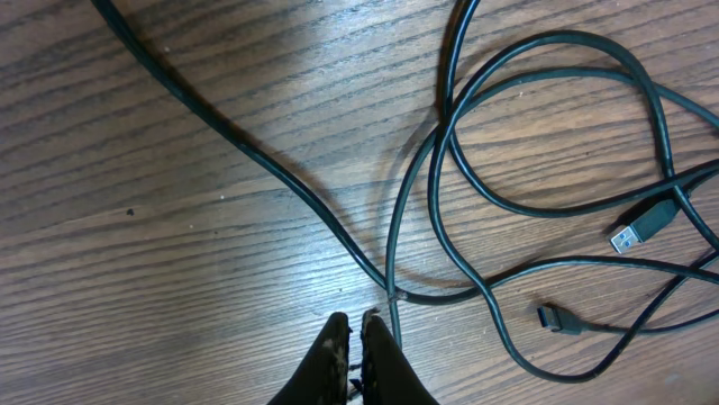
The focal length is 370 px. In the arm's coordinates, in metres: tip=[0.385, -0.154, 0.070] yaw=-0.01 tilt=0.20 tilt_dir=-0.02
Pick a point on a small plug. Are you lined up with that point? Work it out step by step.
Small plug: pixel (560, 321)
Spot straight below the gripper: (325, 206)
Offset right in the picture ~ 0.141 m
Offset up in the picture ~ -0.090 m
Picture right, in the arm's axes = (cos(yaw), sin(yaw)) = (cos(-0.01), sin(-0.01)) = (1.000, -0.010)
Picture up, in the arm's axes = (-sin(yaw), cos(yaw)) = (0.010, 1.000)
Move = offset right * picture right + offset up * picture up = 0.141 * (1.000, -0.010) + (-0.090) * (0.010, 1.000) = (0.140, -0.091) m
New position = tip + move = (0.385, -0.154) + (0.140, -0.091) = (0.525, -0.245) m
Length of the move = sqrt(0.140**2 + (-0.091)**2) = 0.167 m
Lined up (within 0.02 m)? 0.167 >= 0.02, so no
